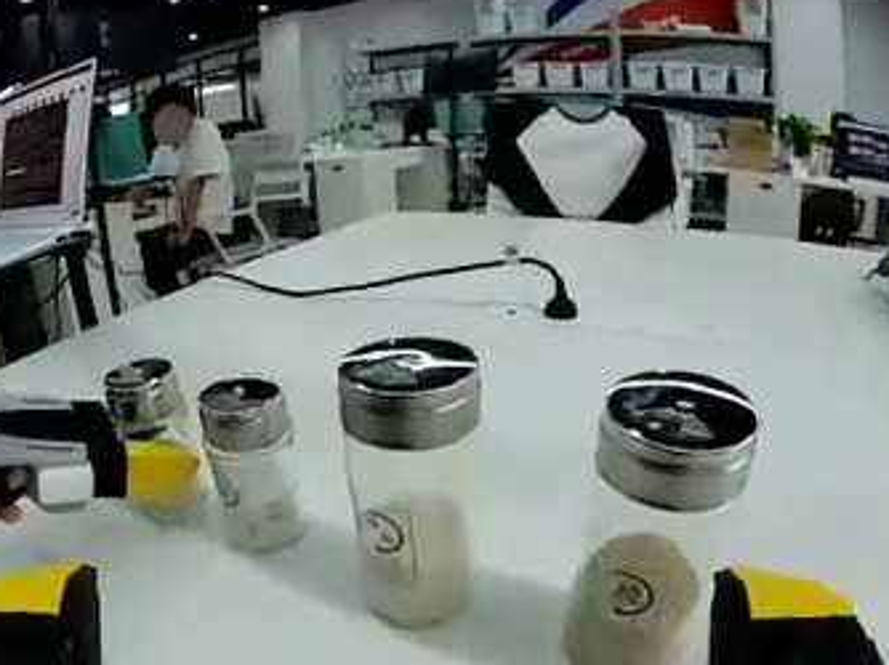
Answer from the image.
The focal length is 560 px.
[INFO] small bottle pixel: (256, 461)
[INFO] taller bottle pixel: (411, 480)
